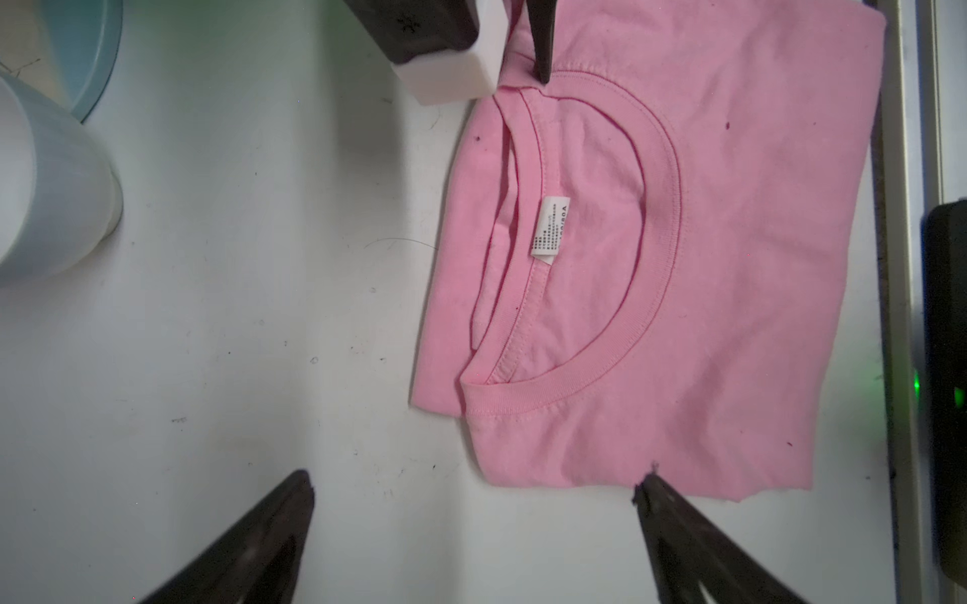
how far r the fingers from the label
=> 6 in
